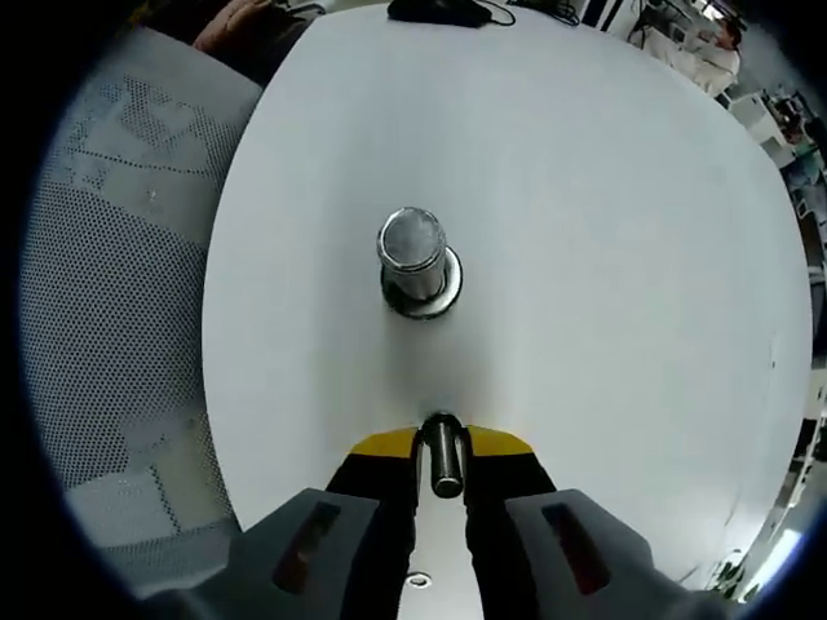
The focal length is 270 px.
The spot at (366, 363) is 0 millimeters above the table.
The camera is 134 millimeters above the table.
